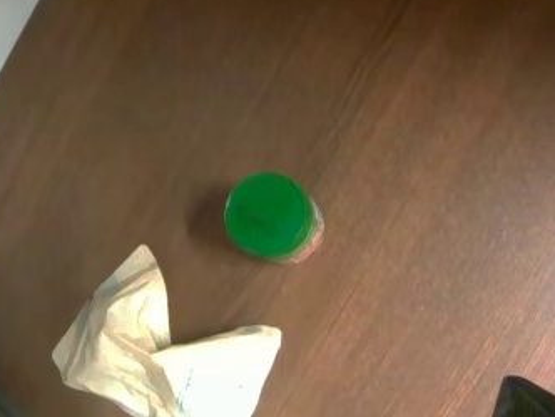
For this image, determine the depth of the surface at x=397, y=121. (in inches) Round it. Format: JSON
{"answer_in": 20}
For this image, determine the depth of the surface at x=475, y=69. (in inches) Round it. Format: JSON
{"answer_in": 19}
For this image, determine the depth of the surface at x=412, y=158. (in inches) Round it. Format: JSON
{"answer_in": 19}
